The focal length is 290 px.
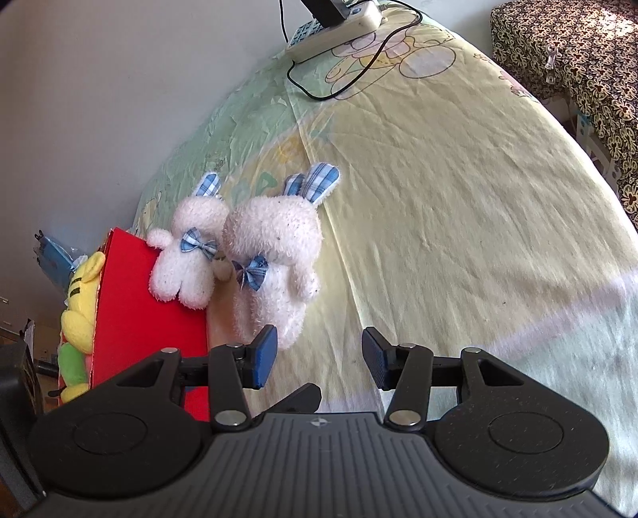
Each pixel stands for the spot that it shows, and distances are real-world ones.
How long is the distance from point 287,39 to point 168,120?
324mm

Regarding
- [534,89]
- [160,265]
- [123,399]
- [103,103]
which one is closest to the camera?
[123,399]

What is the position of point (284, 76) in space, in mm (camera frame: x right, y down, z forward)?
(-60, -302, 425)

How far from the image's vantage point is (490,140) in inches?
7.24

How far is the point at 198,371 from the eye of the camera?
84 mm

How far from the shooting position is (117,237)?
255 millimetres

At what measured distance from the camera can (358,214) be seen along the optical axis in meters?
0.236

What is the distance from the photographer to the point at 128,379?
0.065m

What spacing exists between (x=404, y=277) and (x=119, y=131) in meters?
0.716

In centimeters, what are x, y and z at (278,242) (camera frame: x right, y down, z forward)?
(-2.8, -1.1, 20.0)

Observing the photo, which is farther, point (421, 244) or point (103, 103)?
point (103, 103)

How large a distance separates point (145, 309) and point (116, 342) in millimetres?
50

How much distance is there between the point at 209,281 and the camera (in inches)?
11.43

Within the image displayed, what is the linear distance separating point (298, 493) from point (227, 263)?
0.294 m

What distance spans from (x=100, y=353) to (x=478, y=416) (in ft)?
0.860

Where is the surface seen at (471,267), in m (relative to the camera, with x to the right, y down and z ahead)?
(0.093, 0.006, 0.167)

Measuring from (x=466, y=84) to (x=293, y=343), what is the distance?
10.68 inches

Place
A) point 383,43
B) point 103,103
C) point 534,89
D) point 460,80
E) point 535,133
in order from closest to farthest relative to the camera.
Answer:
point 535,133
point 460,80
point 383,43
point 103,103
point 534,89

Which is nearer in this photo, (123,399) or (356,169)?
(123,399)

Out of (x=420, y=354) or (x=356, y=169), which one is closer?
(x=420, y=354)

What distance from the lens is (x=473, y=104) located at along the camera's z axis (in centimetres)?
20.1

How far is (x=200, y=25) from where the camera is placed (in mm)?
403

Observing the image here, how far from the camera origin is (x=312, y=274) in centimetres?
20.1
